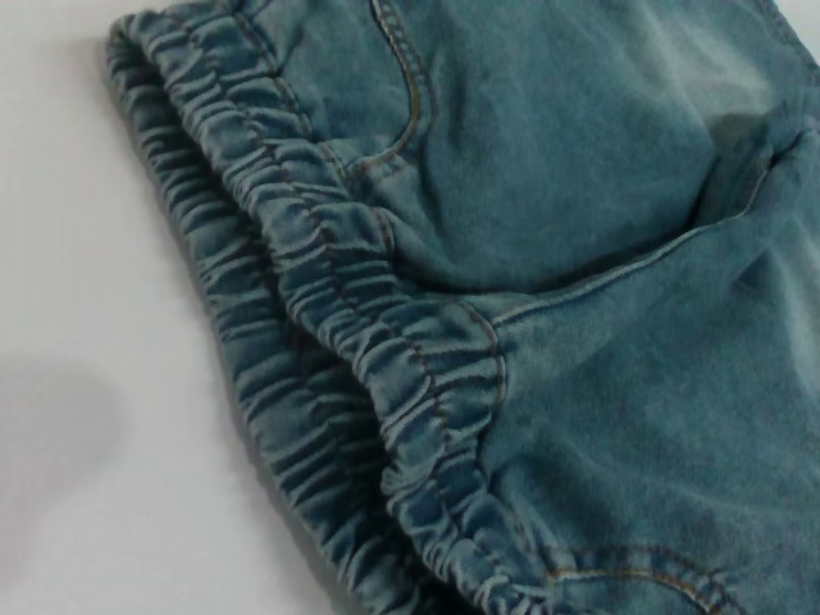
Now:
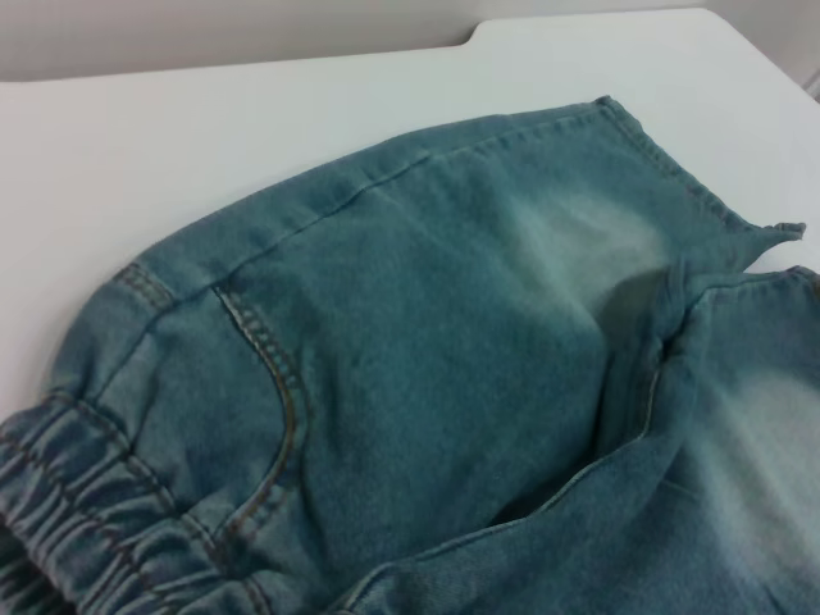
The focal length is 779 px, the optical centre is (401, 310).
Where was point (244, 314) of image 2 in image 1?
[383, 7]
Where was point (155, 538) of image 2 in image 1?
[295, 148]
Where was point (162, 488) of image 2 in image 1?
[302, 114]
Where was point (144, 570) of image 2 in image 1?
[284, 167]
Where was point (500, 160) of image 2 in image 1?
out of view
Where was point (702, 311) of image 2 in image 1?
[814, 137]
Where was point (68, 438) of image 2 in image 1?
[225, 38]
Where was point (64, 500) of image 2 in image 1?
[218, 86]
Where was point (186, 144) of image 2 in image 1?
out of view
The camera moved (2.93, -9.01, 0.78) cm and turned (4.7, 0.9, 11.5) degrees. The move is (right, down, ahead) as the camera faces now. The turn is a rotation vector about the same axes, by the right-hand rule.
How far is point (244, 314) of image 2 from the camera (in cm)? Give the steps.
Same point in image 1: (383, 7)
Lens distortion: small
Without the rotation = (383, 7) rotated by (-4.7, -0.9, -11.5) degrees = (319, 88)
Disparity in y = 88 - 314 = -226 px
Pixels from centre = 88 - 310 = -222 px
Depth = (focal length * move down - pixels from centre * move ahead) / disparity = (779 * (-9.01) - (-222) * 0.78) / (-226) = (-7018.79 - (-173.16)) / (-226) = -6845.63 / (-226) = 30.3 cm
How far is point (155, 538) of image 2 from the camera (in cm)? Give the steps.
Same point in image 1: (295, 148)
Lens distortion: small
Without the rotation = (295, 148) rotated by (-4.7, -0.9, -11.5) degrees = (260, 238)
Disparity in y = 238 - 538 = -300 px
Pixels from centre = 238 - 310 = -72 px
Depth = (focal length * move down - pixels from centre * move ahead) / disparity = (779 * (-9.01) - (-72) * 0.78) / (-300) = (-7018.79 - (-56.16)) / (-300) = -6962.63 / (-300) = 23.2 cm
